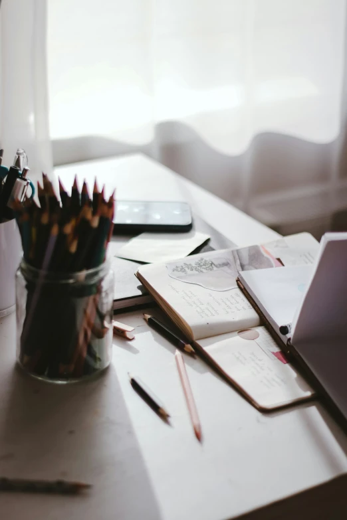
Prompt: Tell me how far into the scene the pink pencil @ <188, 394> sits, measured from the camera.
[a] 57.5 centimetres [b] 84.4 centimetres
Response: b

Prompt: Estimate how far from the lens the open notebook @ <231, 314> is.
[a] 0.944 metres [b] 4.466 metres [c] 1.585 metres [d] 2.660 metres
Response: a

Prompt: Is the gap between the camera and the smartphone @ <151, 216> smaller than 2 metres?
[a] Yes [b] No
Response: a

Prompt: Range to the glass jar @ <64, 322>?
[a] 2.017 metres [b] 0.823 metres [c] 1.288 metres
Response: b

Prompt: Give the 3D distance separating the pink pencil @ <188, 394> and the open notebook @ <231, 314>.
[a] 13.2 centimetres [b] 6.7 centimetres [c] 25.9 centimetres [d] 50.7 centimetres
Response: a

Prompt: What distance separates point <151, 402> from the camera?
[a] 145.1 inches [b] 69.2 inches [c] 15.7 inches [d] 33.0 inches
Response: d

